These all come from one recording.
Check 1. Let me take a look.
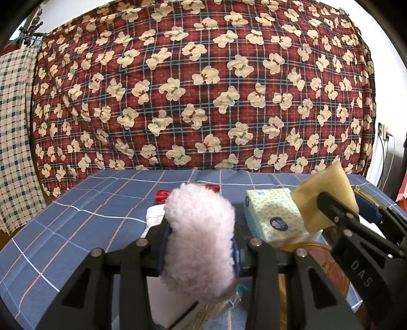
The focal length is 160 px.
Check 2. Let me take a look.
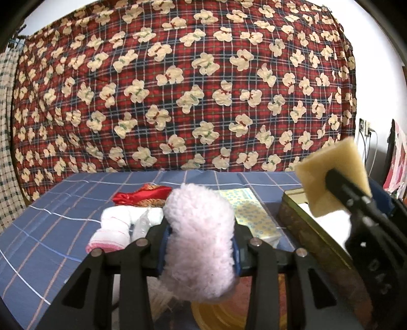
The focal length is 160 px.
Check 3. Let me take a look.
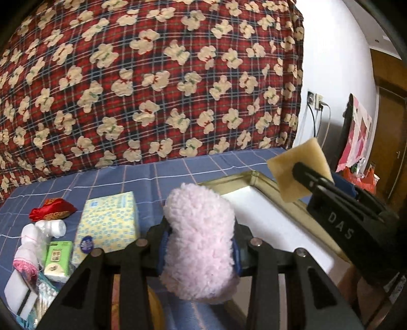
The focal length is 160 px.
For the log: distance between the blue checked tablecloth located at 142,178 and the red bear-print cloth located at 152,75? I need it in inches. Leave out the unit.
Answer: 10.8
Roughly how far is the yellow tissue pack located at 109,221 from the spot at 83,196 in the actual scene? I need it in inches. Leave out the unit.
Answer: 7.8
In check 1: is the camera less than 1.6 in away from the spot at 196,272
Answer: no
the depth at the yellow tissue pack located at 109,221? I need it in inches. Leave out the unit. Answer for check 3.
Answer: 7.1
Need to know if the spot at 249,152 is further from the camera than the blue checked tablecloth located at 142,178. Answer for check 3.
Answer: yes
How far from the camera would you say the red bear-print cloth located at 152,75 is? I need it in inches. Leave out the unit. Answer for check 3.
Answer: 13.3
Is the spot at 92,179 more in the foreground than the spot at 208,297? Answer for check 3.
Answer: no
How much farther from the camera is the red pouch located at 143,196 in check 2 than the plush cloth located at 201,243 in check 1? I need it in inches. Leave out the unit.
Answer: 7.0
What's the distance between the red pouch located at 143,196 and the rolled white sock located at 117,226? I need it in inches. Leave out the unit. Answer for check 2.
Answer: 3.1
